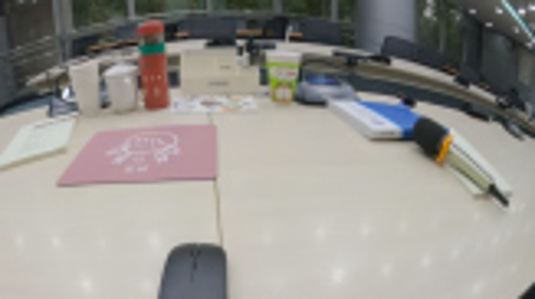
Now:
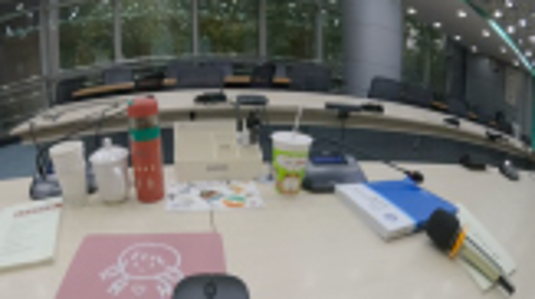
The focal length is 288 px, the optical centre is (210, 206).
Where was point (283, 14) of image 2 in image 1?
out of view
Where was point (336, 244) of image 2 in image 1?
[322, 137]
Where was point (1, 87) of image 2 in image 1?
[14, 49]
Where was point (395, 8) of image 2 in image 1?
out of view
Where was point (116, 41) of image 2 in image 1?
[129, 0]
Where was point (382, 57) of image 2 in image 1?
[395, 18]
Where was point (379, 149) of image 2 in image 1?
hidden
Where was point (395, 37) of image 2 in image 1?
[408, 1]
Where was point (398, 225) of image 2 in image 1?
[384, 128]
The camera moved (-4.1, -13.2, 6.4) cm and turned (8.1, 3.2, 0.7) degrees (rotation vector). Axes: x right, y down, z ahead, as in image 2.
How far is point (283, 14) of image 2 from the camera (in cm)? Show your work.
Same point in image 1: out of view, so can't triangulate
Depth: about 460.9 cm
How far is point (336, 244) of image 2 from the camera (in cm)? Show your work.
Same point in image 1: (322, 137)
Lens distortion: too large to triangulate
Depth: about 48.7 cm
